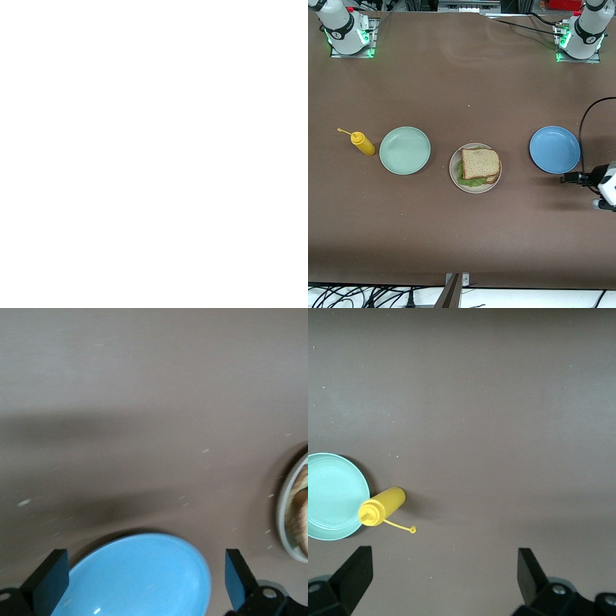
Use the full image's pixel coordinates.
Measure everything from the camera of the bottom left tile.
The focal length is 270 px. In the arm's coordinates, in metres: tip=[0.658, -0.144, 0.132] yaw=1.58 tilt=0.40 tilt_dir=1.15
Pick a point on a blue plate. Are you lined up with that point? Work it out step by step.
Blue plate: at (142, 578)
Going straight down, the gripper lands at: (108, 481)
Gap right in the image ≈ 0.030 m
Gap up in the image ≈ -0.128 m
Image right, in the arm's axes = (cos(yaw), sin(yaw)) = (cos(1.58), sin(1.58)) = (-0.009, 1.000)
Image up, in the arm's axes = (-sin(yaw), cos(yaw)) = (-1.000, -0.009)
Move = gap right * image right + gap up * image up = 0.030 * (-0.009, 1.000) + (-0.128) * (-1.000, -0.009) = (0.128, 0.031) m
Goal = tip + move = (0.658, -0.144) + (0.128, 0.031) = (0.786, -0.113) m
Length of the move = sqrt(0.128^2 + 0.031^2) = 0.132 m
Lined up (within 0.02 m)? 0.132 >= 0.02, so no
